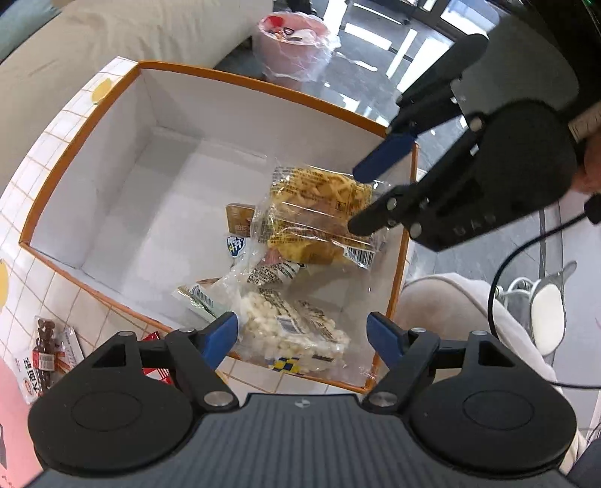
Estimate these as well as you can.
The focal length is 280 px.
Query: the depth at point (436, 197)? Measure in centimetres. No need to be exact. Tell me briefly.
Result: The estimated depth of point (436, 197) from the camera is 12cm.
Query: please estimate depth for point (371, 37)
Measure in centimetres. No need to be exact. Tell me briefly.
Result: From the lens, point (371, 37) is about 142cm away.
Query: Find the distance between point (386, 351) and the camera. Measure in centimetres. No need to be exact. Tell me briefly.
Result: From the viewpoint of this photo, point (386, 351) is 11cm away.
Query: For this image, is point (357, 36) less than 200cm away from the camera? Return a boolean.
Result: True
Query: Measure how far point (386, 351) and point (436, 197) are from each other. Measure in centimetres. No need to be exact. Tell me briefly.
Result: A string stretched from point (386, 351) to point (436, 197) would measure 7cm.
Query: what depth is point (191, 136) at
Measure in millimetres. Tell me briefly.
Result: Point (191, 136) is at a depth of 309mm.
